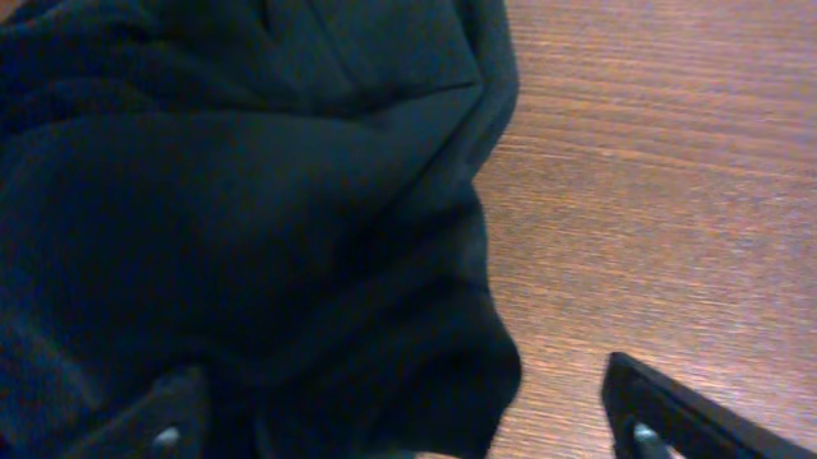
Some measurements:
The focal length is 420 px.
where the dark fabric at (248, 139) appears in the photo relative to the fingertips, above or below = above
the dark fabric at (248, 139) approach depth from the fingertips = 3.9 inches
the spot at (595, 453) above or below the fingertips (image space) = below
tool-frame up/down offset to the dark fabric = 1.2 inches up
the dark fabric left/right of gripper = left
